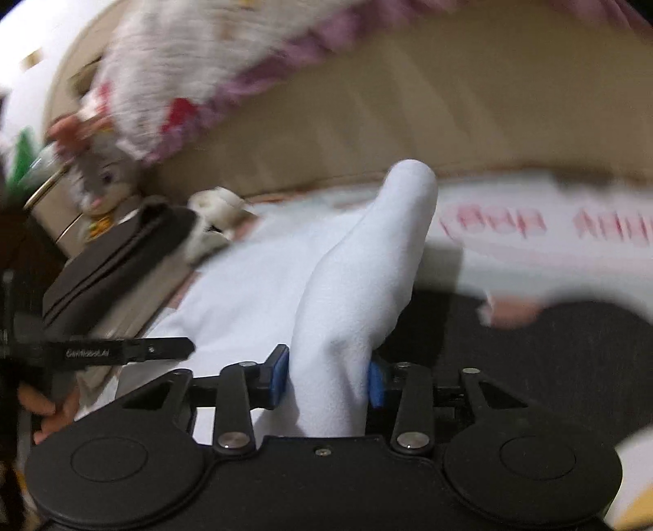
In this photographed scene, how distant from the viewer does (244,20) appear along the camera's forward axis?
0.26m

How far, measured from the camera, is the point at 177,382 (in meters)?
0.08

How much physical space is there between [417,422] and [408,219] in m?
0.10

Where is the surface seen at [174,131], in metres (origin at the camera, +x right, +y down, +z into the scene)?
(-0.270, -0.272, 0.476)

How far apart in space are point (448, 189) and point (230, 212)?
1.064ft

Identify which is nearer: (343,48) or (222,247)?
(343,48)

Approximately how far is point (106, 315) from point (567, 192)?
57.9 centimetres

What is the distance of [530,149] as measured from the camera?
24.7 cm

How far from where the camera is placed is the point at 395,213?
5.74 inches

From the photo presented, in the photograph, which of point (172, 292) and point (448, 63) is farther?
point (172, 292)

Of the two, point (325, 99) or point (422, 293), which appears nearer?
point (422, 293)

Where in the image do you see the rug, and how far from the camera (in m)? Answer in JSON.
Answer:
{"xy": [543, 221], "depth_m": 0.213}

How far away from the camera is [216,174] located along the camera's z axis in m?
0.54

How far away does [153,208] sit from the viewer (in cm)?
41.7

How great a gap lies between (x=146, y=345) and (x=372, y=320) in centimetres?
21.0

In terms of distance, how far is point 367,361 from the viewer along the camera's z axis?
11.5cm

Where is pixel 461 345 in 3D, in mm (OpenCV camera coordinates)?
(92, 43, 184)

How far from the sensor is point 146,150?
57.0cm
